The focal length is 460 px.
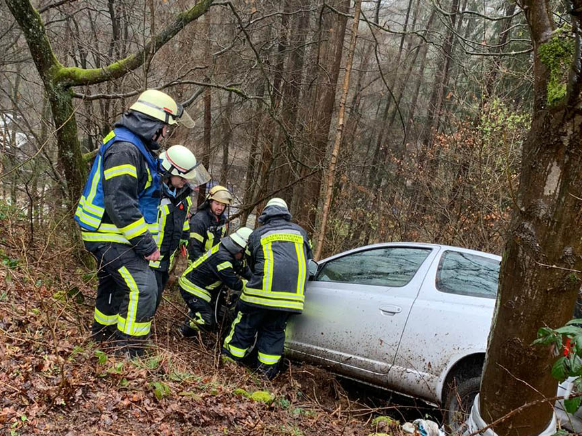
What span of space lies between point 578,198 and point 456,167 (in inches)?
288

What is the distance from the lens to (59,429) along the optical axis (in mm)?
2502

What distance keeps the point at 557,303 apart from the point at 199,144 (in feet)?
33.4

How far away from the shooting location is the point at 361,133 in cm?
1380

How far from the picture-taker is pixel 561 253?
196cm

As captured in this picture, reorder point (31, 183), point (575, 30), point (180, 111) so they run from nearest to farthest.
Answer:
point (575, 30)
point (180, 111)
point (31, 183)

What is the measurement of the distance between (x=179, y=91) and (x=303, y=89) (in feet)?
9.03

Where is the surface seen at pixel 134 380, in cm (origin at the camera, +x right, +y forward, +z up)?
(-106, 315, -110)

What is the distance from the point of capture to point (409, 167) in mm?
11235

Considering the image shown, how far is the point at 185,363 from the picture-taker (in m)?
3.95

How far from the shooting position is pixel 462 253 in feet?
13.0

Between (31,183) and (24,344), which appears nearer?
(24,344)

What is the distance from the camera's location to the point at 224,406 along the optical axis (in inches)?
123

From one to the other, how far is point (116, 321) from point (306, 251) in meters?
1.85

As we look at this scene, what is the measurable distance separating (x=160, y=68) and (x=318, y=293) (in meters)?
6.05

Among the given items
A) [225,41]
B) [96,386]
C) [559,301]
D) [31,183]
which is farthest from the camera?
[225,41]

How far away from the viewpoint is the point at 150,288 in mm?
3697

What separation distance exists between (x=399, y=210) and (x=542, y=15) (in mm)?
8112

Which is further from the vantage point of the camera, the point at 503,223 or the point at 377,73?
the point at 377,73

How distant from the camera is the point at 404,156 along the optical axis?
12.4m

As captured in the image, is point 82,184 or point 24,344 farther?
point 82,184

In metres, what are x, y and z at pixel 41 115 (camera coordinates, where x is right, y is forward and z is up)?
(-3.41, 6.33, 1.40)

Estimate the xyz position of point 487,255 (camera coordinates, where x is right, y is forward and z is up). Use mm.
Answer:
(1660, 3906, -320)
